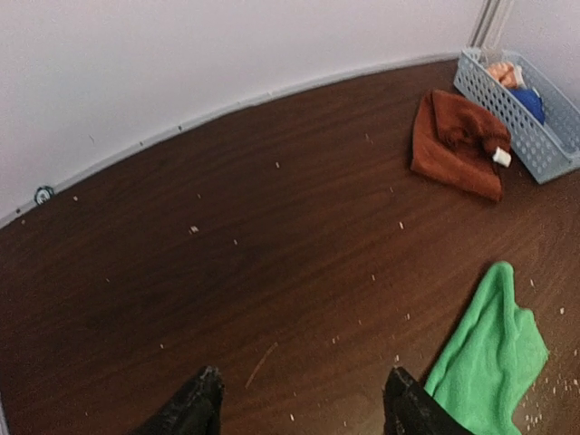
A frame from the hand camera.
### What's the distance to the grey-blue plastic basket near column 521, row 122 from the camera position (centimetres)? A rough figure will do.
40

### depth from camera for the rust-red towel near column 455, row 142
(Unit: centimetres) A rough figure will do.
40

### Looking at this photo, is the green towel near column 489, row 368 or the point at column 31, row 188 farther from where the picture was taken?
point at column 31, row 188

### How much further from the lens than the point at column 123, row 256 is the point at column 377, row 185 (centimetres)? A rough figure will do.
6

### Quick one: depth of the point at column 172, row 343 (centimetres)? A rough figure will do.
29

### The point at column 123, row 256 to the grey-blue plastic basket near column 521, row 122, how far (centimetres)? A rough figure will do.
63

